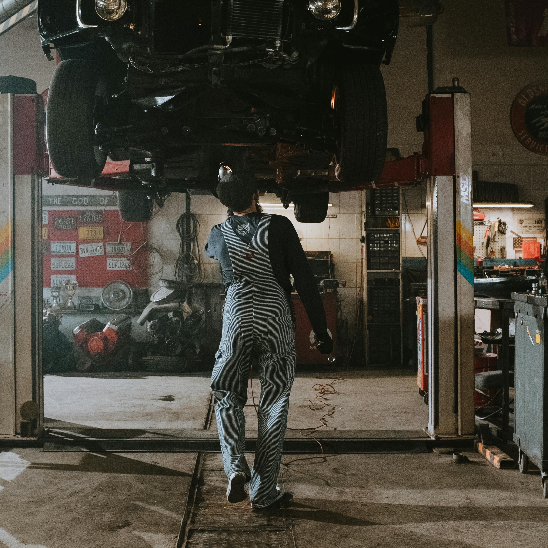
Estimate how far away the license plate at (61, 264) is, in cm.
665.6
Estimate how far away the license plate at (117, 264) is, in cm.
667.6
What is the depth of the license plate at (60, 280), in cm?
656.6
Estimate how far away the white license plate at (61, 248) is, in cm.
665.2
